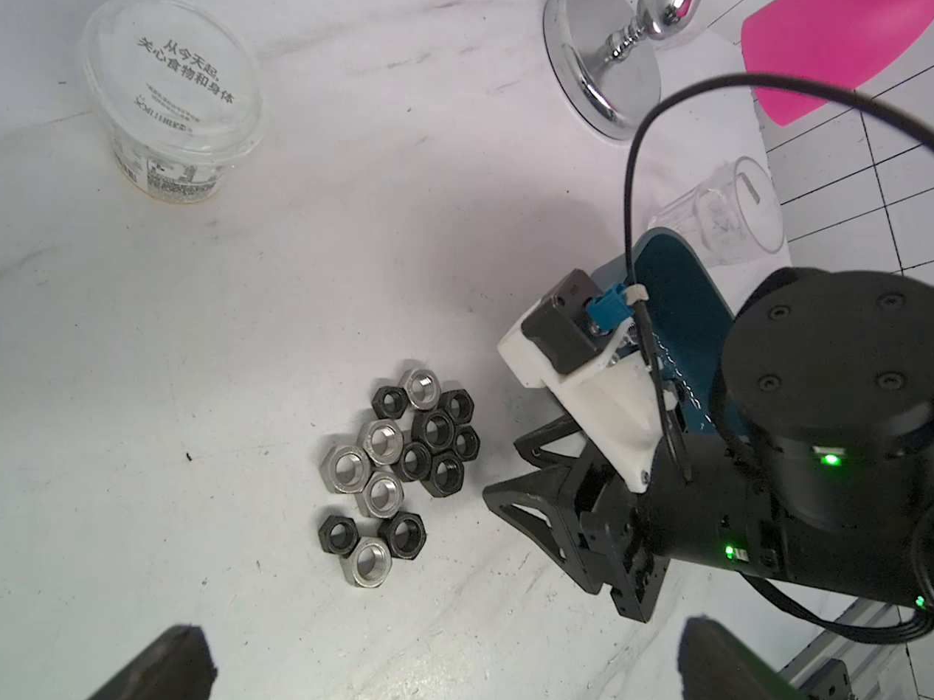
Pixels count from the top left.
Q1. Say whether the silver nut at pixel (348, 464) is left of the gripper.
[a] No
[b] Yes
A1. [b] Yes

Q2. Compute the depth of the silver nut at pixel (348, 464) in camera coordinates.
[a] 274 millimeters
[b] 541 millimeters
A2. [a] 274 millimeters

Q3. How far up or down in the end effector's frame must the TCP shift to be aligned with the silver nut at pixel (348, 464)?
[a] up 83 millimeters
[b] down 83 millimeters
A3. [b] down 83 millimeters

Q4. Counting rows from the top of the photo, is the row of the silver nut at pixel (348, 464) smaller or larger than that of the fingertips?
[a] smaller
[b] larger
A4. [a] smaller

